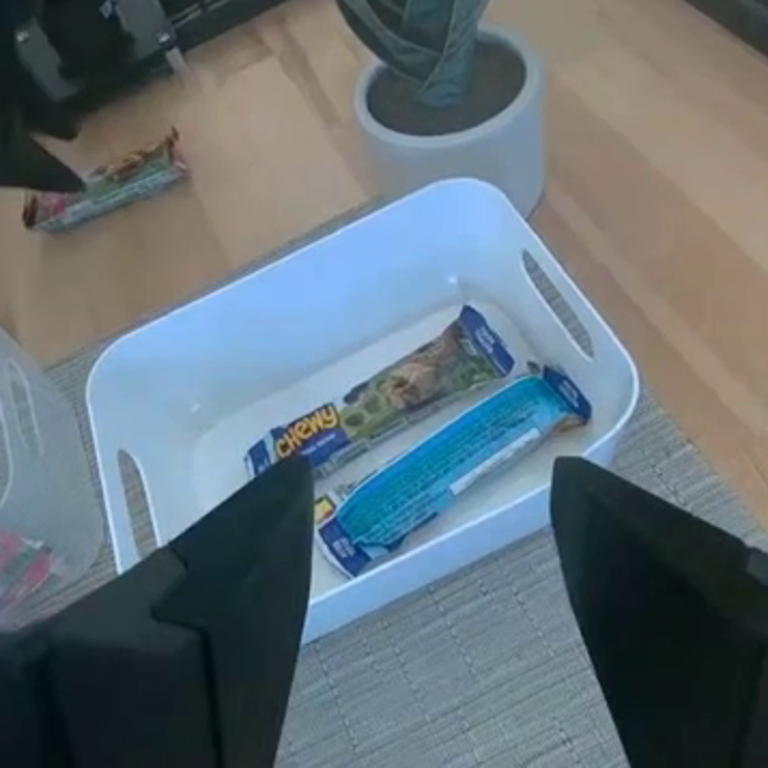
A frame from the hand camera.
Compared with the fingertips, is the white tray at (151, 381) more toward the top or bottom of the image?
The white tray at (151, 381) is nearer the top of the image than the fingertips.
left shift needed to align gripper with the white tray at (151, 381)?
yes
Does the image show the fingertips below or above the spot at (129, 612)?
In the image, the fingertips are above the spot at (129, 612).
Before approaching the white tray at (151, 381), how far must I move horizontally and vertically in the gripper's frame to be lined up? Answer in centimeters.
You'd move 11.4 cm to the left and 5.8 cm down.
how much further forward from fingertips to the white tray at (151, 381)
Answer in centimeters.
The white tray at (151, 381) is 20.3 cm ahead.
